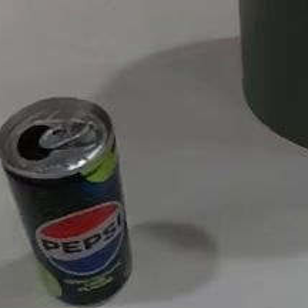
Operator: i need the depth for the spot at pixel 246,2
Report lengths in centimeters.
Robot: Roughly 35.5 cm from the viewpoint.
Operator: i need the depth for the spot at pixel 109,213
Report lengths in centimeters.
Robot: Roughly 26.1 cm from the viewpoint.
Operator: i need the depth for the spot at pixel 183,290
Report lengths in centimeters.
Robot: Roughly 30.6 cm from the viewpoint.
Operator: i need the depth for the spot at pixel 53,123
Report lengths in centimeters.
Robot: Roughly 25.5 cm from the viewpoint.
Operator: i need the depth for the spot at pixel 207,22
Report lengths in centimeters.
Robot: Roughly 49.9 cm from the viewpoint.
Operator: i need the depth for the spot at pixel 231,281
Report lengths in centimeters.
Robot: Roughly 30.8 cm from the viewpoint.
Operator: i need the depth for the spot at pixel 244,200
Report lengths in centimeters.
Robot: The depth is 34.9 cm.
